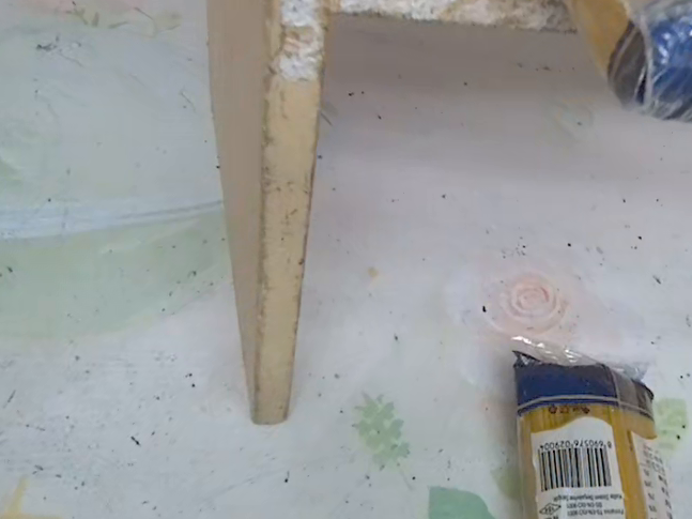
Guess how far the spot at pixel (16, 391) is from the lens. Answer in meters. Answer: around 0.336m
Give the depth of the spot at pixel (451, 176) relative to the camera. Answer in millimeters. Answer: around 436mm
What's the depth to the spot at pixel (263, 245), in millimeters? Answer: around 239mm
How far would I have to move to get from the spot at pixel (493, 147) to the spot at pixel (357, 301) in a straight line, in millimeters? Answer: around 146mm
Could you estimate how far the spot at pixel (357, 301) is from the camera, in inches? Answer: around 14.8in
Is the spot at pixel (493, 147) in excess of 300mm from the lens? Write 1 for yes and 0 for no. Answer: 1
